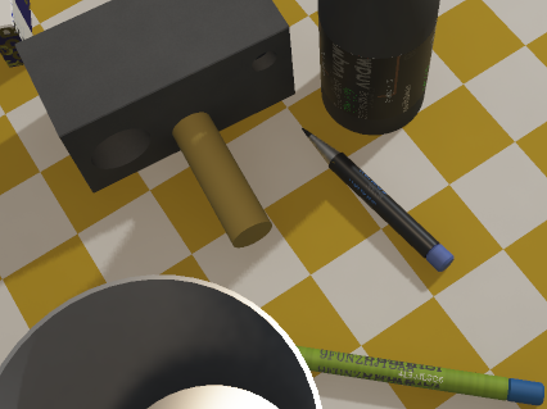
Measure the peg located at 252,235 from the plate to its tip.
~0.060 m
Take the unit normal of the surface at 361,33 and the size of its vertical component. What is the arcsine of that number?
~27°
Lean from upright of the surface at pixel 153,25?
~90°
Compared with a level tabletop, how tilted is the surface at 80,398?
~89°
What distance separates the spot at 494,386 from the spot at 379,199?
~0.092 m
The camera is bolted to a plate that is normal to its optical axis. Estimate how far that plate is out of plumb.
~66°
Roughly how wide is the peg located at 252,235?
~0.019 m
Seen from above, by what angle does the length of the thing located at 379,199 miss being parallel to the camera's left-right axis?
~48°
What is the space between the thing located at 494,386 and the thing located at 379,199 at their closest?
~0.041 m
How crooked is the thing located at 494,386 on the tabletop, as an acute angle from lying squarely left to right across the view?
~10°
